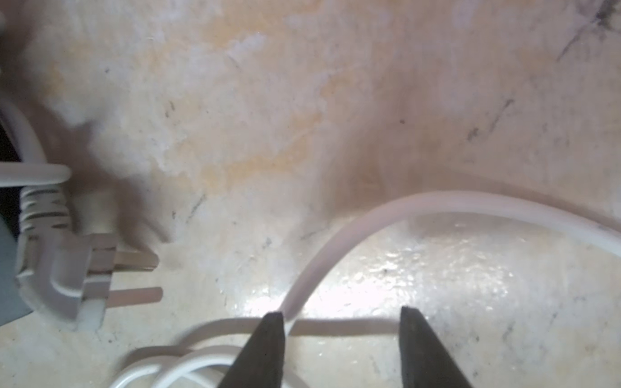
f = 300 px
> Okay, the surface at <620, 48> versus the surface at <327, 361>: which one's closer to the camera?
surface at <620, 48>
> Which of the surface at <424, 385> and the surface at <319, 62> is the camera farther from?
surface at <319, 62>
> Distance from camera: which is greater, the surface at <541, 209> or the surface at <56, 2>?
surface at <56, 2>
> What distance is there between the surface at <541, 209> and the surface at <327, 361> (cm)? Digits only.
11.0
